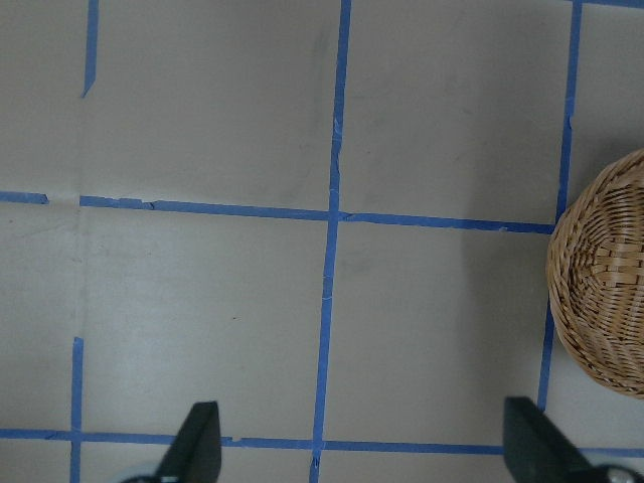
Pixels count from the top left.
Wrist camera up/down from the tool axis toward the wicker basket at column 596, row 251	up
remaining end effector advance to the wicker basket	13 in
